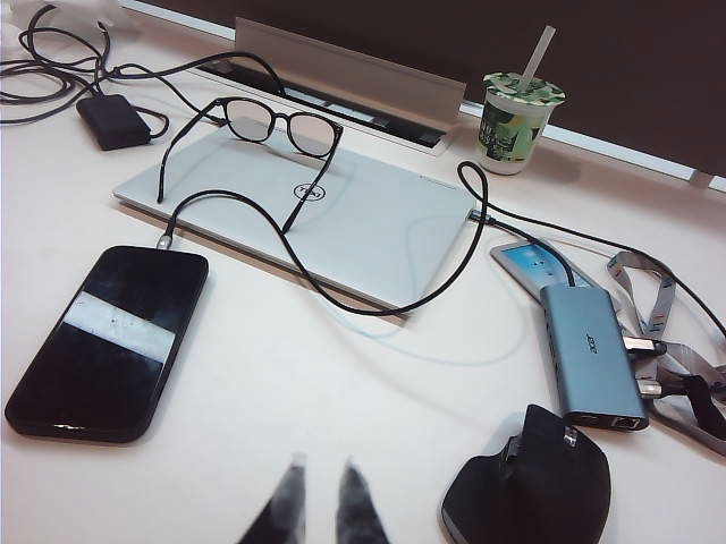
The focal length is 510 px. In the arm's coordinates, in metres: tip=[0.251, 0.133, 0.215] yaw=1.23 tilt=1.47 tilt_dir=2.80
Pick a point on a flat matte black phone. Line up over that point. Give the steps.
Flat matte black phone: at (108, 338)
Spot straight below the gripper: below the image
Error right in the image: about -0.156 m
Error up in the image: about 0.189 m
Image right, in the arm's axes = (cos(yaw), sin(yaw)) = (cos(1.23), sin(1.23)) = (0.334, 0.942)
Image up, in the arm's axes = (-sin(yaw), cos(yaw)) = (-0.942, 0.334)
Move = error right * image right + error up * image up = -0.156 * (0.334, 0.942) + 0.189 * (-0.942, 0.334) = (-0.230, -0.084) m
Goal = tip + move = (0.251, 0.133) + (-0.230, -0.084) = (0.021, 0.049) m
Length of the move = sqrt((-0.230)^2 + (-0.084)^2) = 0.245 m
Lined up already (within 0.02 m)? 0.245 >= 0.02, so no
